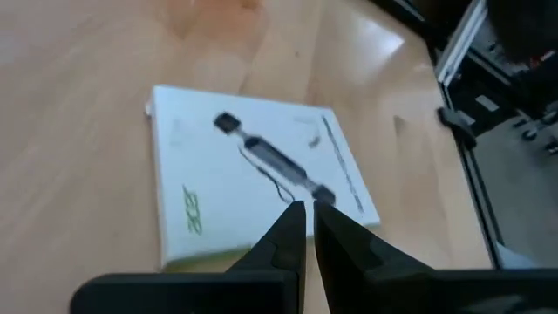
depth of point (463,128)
About 32.1 centimeters.
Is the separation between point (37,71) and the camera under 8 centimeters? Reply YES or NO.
NO.
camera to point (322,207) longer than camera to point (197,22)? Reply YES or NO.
NO.
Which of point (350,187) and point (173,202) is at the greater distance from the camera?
Point (350,187).
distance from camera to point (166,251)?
About 11.4 centimeters.
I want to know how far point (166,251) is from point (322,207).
About 6.6 centimeters.
